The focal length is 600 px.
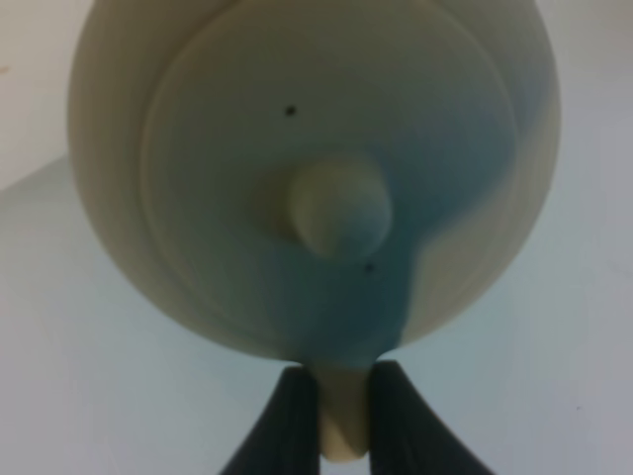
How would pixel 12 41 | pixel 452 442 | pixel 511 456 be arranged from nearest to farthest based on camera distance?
pixel 452 442 → pixel 12 41 → pixel 511 456

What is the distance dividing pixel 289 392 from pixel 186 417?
0.390 metres

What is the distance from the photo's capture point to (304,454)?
0.283 feet

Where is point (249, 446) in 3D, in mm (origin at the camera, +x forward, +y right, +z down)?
(87, -10, 30)

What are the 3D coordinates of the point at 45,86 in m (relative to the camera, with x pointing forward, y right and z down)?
(0.365, -0.164, -0.091)

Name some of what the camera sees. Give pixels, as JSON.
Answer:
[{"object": "brown teapot", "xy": [316, 168]}]

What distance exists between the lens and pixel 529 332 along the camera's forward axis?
0.396m

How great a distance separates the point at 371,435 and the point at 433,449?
2.7cm

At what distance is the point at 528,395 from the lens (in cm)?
40.6

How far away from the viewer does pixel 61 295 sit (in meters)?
0.479

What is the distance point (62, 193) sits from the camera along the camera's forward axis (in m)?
0.478

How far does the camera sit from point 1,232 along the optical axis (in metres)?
0.486

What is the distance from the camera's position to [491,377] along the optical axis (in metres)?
0.401

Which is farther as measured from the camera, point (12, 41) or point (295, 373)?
point (12, 41)

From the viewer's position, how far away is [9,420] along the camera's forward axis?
0.485 metres

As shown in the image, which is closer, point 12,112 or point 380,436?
point 380,436

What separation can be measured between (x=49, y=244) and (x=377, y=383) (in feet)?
1.435
